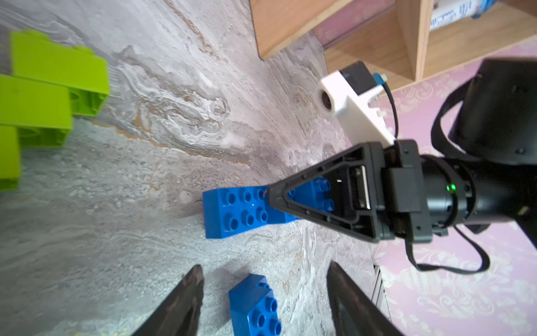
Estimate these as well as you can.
- the blue lego brick located at (233, 207) span: 4.7 centimeters
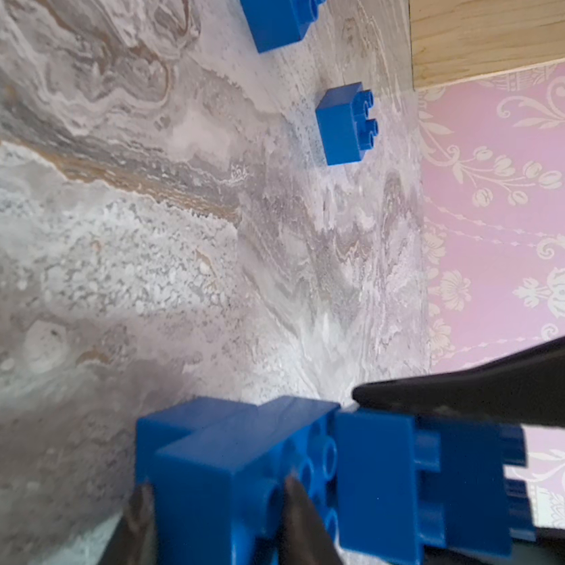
- the large blue lego brick located at (424, 489) span: 4.8 centimeters
